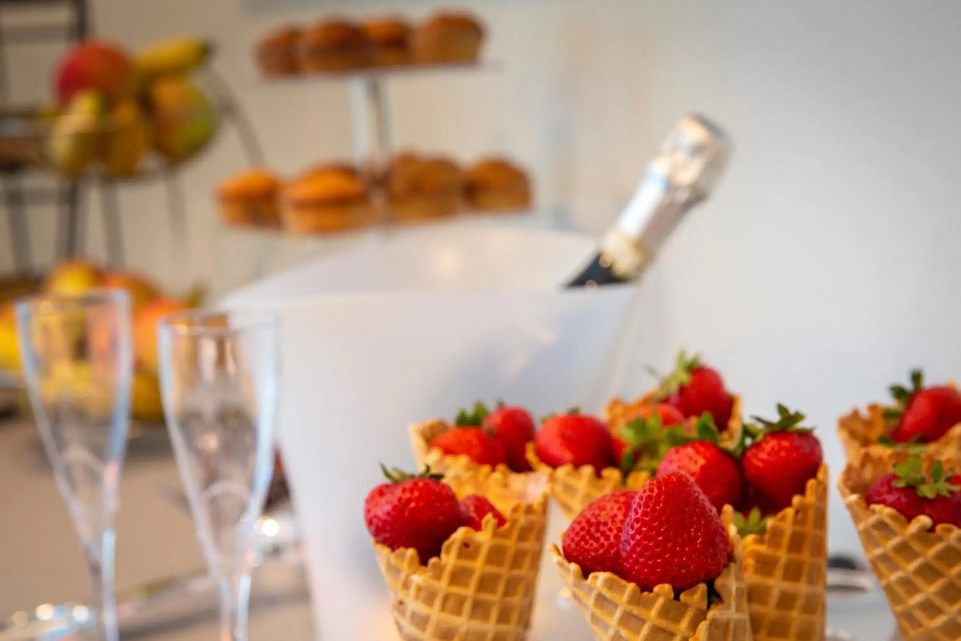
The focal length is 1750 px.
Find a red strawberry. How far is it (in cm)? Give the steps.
Position in the image: (673, 535)
Opposite edges: (671, 473), (675, 590)
Size in the image = √((675 - 671)² + (590 - 473)²) = 117 px
True size ≈ 4.2 cm
Distance from the camera = focal length · true size / size in the image = 1750 · 4.2 / 117 = 62.8 cm
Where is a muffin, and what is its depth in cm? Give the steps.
Position in the image: (327, 202)
Opposite edges: (283, 205), (370, 199)
Size in the image = √((370 - 283)² + (205 - 199)²) = 87 px
True size ≈ 8.0 cm
Distance from the camera = focal length · true size / size in the image = 1750 · 8.0 / 87 = 160.9 cm
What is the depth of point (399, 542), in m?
0.687
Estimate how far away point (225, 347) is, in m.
0.790
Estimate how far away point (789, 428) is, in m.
0.702
